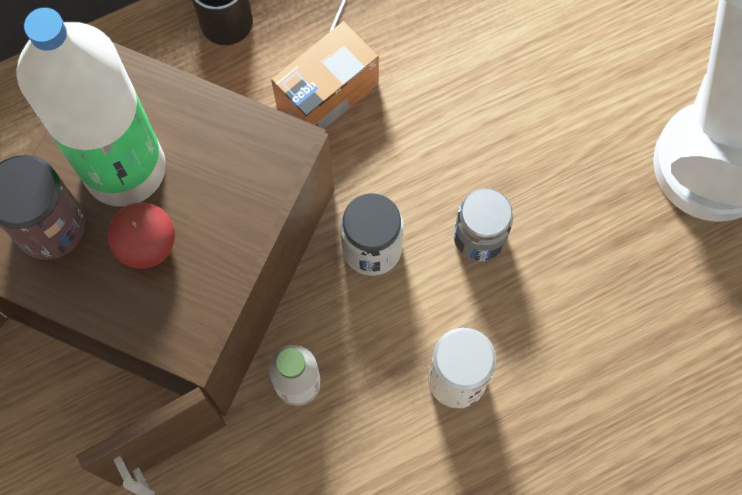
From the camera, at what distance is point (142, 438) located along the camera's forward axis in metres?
1.163

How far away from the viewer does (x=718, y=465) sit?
51.54 inches

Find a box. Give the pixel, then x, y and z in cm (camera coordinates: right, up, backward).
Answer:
(327, 78), at (-5.1, 19.6, -136.8)

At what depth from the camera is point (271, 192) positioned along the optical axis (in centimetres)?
122.3

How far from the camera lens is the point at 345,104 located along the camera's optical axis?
4.661ft

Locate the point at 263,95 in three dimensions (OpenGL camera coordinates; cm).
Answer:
(-13.2, 18.7, -144.6)

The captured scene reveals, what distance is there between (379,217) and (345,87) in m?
0.182

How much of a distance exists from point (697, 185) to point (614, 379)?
9.47 inches

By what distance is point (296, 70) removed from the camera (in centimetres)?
137.1

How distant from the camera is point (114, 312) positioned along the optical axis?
1.186m

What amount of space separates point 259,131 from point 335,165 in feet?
0.629

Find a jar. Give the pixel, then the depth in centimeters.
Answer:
(483, 225), 129.5 centimeters

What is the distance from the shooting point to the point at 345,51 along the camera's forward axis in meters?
1.378

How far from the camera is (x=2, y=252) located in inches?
47.44

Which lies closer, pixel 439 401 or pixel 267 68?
pixel 439 401

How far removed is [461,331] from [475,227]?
0.129 meters

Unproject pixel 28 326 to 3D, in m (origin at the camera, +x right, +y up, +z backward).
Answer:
(-0.395, -0.090, -1.353)

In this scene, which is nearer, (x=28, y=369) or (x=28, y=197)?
(x=28, y=197)

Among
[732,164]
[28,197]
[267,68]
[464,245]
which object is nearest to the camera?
[28,197]
